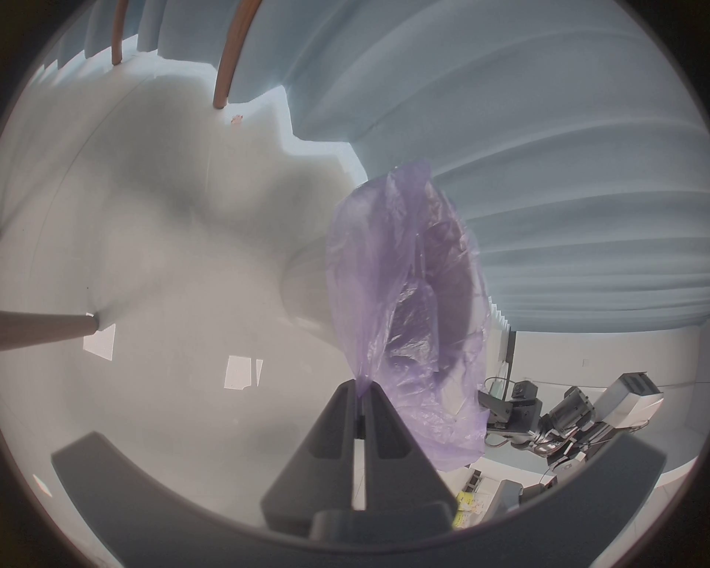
Operator: Depth of the surface at (476, 228) from the viewer in m? Round it.
Robot: 0.52
Operator: Depth of the surface at (182, 328) from the viewer in m? Round it.
Robot: 0.22
Operator: Depth of the surface at (332, 118) from the viewer in m? Round it.
Robot: 0.28
